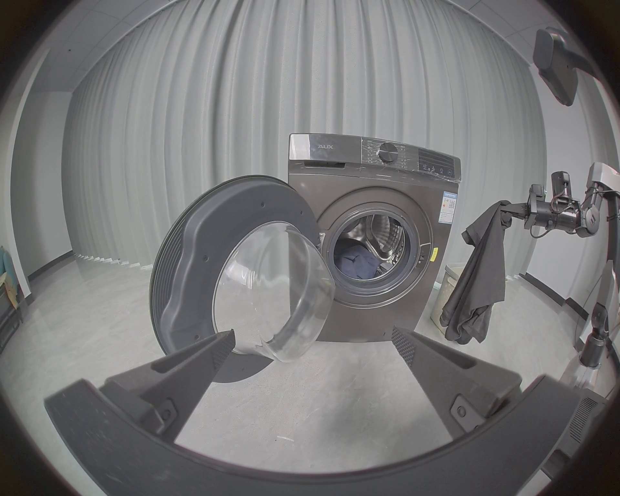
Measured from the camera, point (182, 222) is 0.181 metres away.
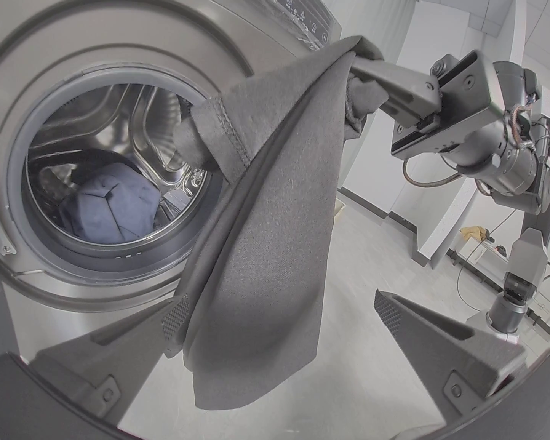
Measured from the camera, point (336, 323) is 0.755 metres away.
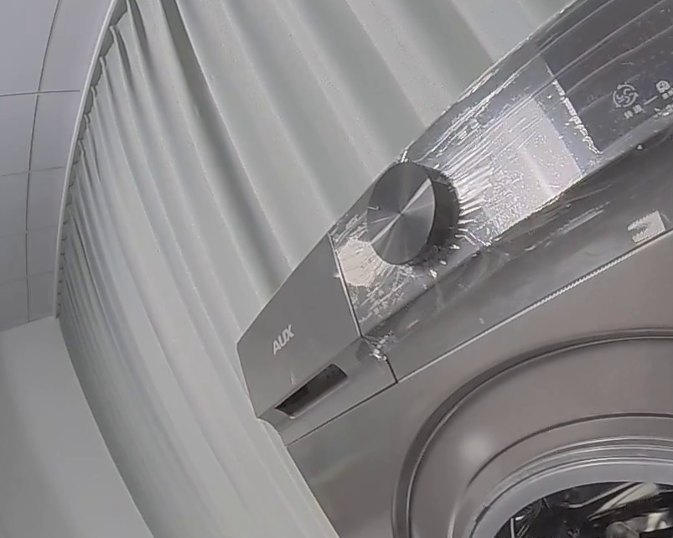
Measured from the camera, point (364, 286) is 0.299 metres away.
